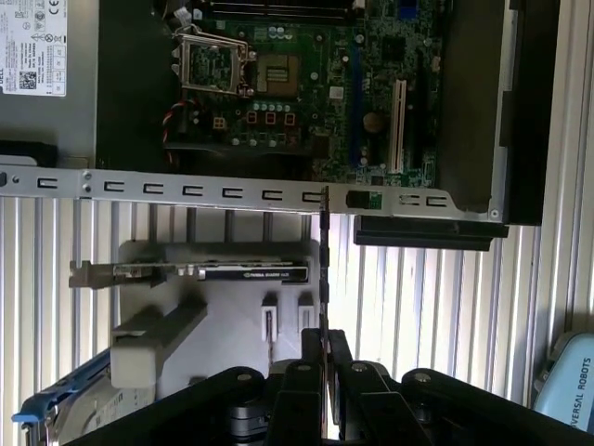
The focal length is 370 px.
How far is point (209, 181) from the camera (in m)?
0.20
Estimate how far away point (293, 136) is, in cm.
35.7
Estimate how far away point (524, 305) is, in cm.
37.9
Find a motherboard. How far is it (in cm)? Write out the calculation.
Location: (318, 87)
Edge pixels: (179, 76), (439, 94)
Apparent size = √((439 - 179)² + (94 - 76)²) = 261 px
True size ≈ 24.5 cm
Depth = focal length · true size / apparent size = 370 · 24.5 / 261 = 34.7 cm
